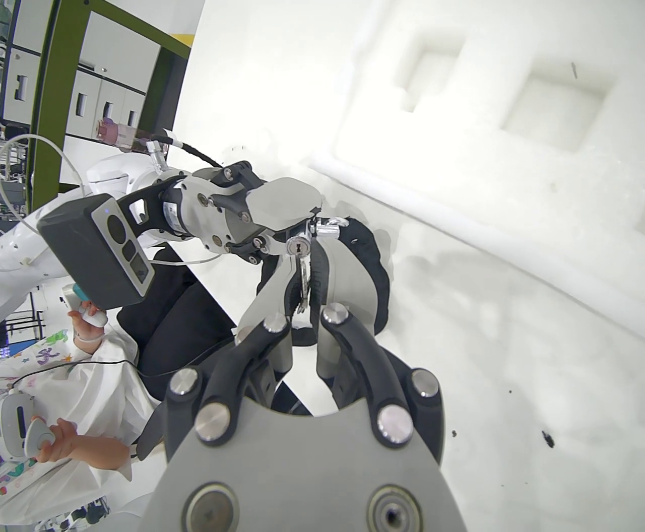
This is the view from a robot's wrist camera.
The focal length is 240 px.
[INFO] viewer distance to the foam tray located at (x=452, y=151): 169 millimeters
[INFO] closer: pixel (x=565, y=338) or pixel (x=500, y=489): pixel (x=565, y=338)
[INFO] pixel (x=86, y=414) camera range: 592 millimeters
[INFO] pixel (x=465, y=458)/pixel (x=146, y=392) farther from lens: pixel (x=146, y=392)
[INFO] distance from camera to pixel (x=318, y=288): 111 millimeters
